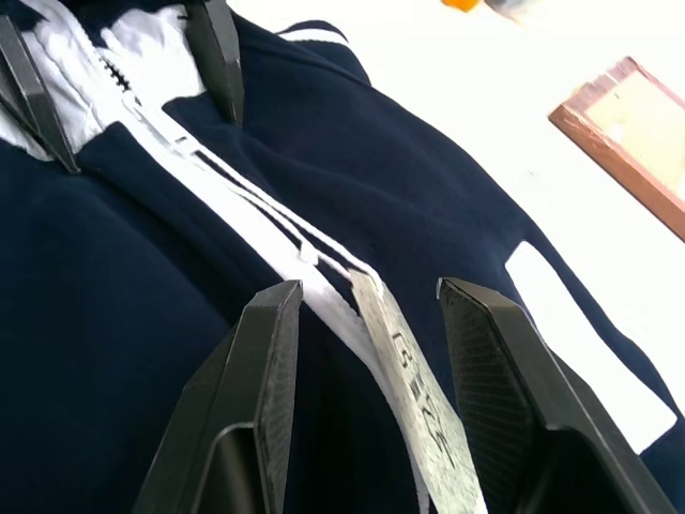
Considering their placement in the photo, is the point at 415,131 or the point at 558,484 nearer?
the point at 558,484

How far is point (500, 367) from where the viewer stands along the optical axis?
0.210ft

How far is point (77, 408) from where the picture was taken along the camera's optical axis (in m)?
0.084

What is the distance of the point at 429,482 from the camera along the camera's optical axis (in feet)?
0.286

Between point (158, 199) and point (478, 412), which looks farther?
point (158, 199)

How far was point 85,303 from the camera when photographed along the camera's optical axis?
0.095 meters

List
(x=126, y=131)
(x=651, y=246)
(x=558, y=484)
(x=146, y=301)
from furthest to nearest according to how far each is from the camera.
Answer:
(x=651, y=246), (x=126, y=131), (x=146, y=301), (x=558, y=484)

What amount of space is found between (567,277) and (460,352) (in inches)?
3.41

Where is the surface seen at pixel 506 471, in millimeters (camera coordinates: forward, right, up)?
(63, 25, -32)

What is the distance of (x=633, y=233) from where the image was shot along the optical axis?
31.6 cm

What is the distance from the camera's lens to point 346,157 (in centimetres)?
16.4

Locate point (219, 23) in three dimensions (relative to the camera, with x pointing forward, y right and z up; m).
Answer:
(0.159, -0.044, 0.088)

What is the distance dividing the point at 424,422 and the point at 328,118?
0.408 feet

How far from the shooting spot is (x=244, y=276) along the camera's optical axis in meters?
0.107

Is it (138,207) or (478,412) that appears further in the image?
(138,207)

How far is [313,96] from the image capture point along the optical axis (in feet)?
0.567

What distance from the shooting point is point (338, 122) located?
17.3 cm

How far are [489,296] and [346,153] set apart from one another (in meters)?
0.104

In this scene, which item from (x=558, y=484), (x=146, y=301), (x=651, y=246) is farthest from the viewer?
(x=651, y=246)

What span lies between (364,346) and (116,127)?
10.5 cm

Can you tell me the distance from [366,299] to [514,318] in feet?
0.161

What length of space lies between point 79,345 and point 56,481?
26mm

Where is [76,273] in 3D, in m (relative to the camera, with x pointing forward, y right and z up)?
(0.099, -0.061, -0.004)
